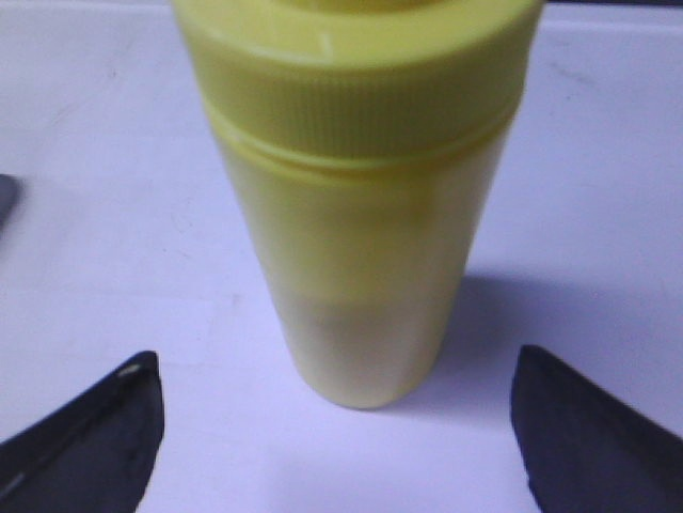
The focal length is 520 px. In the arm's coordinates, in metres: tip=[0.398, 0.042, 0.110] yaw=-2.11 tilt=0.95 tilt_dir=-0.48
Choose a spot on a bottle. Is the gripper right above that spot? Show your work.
Bottle: at (361, 114)
Where the gripper would land: (374, 480)
Offset right in the image ≈ 0.007 m (measured parallel to the ground, though from here the point appears left of the landing spot)
Offset up in the image ≈ 0.030 m
Image right, in the arm's axes = (cos(yaw), sin(yaw)) = (cos(-2.11), sin(-2.11)) = (-0.513, -0.858)
Image up, in the arm's axes = (-sin(yaw), cos(yaw)) = (0.858, -0.513)
Move = offset right * image right + offset up * image up = 0.007 * (-0.513, -0.858) + 0.030 * (0.858, -0.513) = (0.022, -0.021) m
New position = tip + move = (0.398, 0.042) + (0.022, -0.021) = (0.420, 0.021) m
Length of the move = sqrt(0.022^2 + (-0.021)^2) = 0.030 m
Lined up (within 0.02 m)? 0.030 >= 0.02, so no
